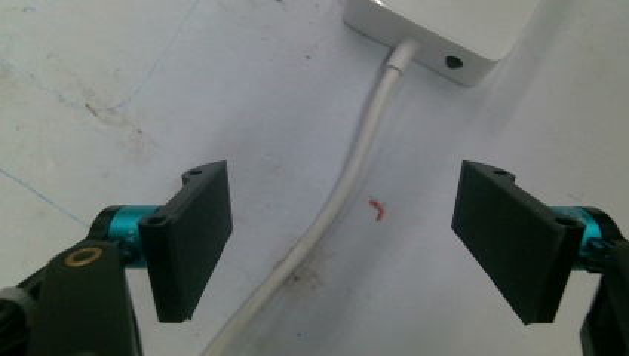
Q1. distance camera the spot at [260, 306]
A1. It's about 16.6 centimetres away.

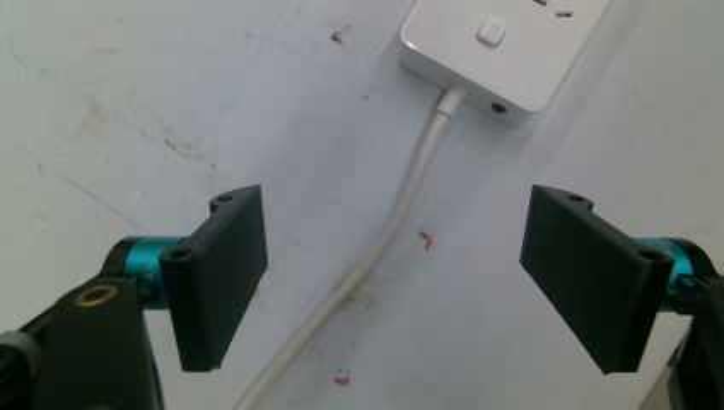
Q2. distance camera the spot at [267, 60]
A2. It's about 23.6 centimetres away.

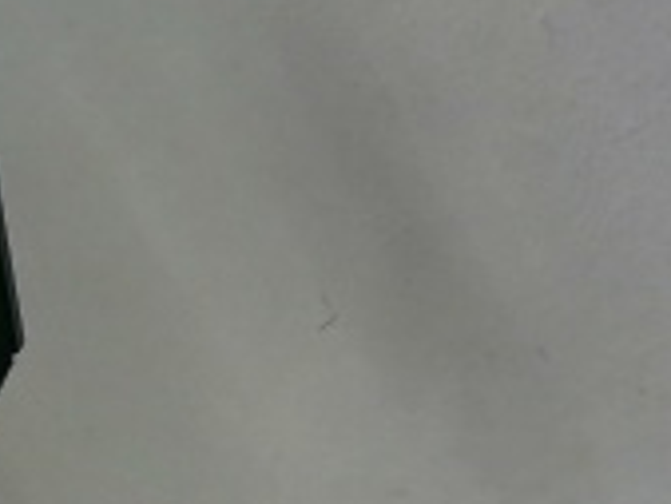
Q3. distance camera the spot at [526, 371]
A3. It's about 21.3 centimetres away.

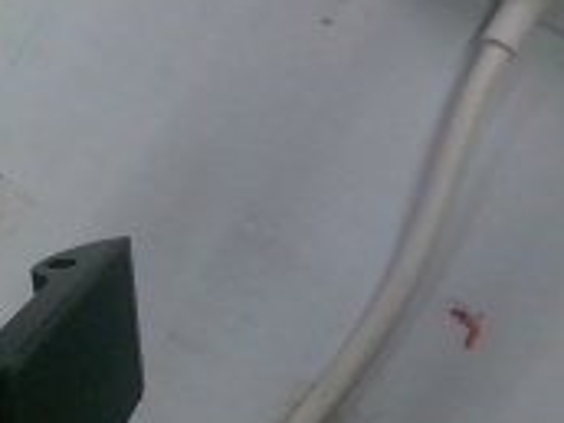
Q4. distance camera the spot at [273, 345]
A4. It's about 19.2 centimetres away.

